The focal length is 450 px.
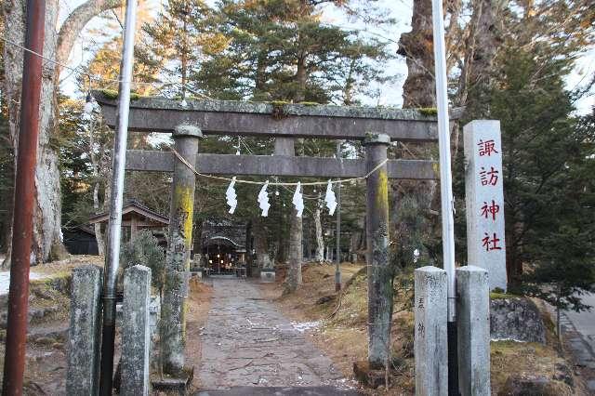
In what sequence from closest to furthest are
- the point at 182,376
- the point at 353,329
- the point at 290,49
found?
the point at 182,376, the point at 353,329, the point at 290,49

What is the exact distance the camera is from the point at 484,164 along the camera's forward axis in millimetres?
7926

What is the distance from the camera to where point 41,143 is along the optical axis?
1273cm

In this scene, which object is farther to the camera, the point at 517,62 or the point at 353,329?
the point at 353,329

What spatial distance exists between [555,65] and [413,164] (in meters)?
5.75

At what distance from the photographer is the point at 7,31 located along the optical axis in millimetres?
12102

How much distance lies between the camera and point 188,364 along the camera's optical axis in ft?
27.0

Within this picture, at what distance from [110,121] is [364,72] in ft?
49.2

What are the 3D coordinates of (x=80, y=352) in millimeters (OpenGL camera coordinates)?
(-2331, -1662, -4875)

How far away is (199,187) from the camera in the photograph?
25422 millimetres

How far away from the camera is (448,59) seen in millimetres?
13430

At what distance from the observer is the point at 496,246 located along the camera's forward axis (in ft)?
25.6

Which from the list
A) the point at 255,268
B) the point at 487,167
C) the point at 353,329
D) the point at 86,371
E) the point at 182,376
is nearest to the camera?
the point at 86,371

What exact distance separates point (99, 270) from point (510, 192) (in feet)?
24.4

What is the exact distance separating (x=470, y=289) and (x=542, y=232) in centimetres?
457

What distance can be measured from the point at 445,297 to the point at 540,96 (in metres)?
5.85

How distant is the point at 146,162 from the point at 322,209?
23411 millimetres

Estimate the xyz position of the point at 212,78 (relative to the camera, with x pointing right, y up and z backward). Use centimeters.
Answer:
(-391, 548, -2084)

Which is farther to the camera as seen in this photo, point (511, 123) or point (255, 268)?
point (255, 268)

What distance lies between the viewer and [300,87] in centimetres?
1994

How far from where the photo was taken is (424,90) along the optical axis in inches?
565

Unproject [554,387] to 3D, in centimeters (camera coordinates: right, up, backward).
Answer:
(326, -240, -577)

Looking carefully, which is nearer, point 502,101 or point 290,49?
point 502,101
